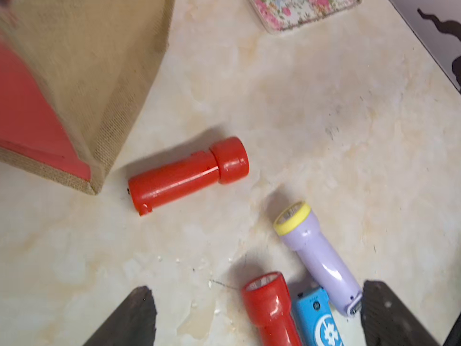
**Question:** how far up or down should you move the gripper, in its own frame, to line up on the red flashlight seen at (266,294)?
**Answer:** 18.2 cm down.

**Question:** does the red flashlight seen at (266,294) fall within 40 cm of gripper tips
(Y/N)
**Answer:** Y.

